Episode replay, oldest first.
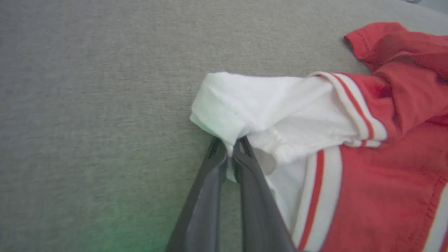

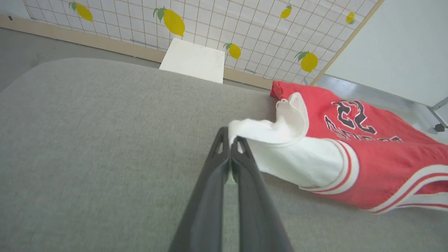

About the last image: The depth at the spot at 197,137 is 19.5 centimeters.
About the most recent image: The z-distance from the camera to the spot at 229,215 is 14.6 centimeters.
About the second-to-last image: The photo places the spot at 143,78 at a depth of 11.0 centimeters.
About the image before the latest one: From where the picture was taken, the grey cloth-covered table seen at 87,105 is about 9.6 centimeters away.
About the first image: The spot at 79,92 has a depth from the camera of 9.8 centimeters.
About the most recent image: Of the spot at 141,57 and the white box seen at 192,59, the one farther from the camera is the spot at 141,57.
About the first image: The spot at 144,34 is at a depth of 12.7 centimeters.
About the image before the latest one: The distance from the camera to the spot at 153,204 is 8.0 centimeters.
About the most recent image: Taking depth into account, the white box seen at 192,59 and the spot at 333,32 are 56.1 centimeters apart.
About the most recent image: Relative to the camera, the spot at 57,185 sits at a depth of 13.7 centimeters.
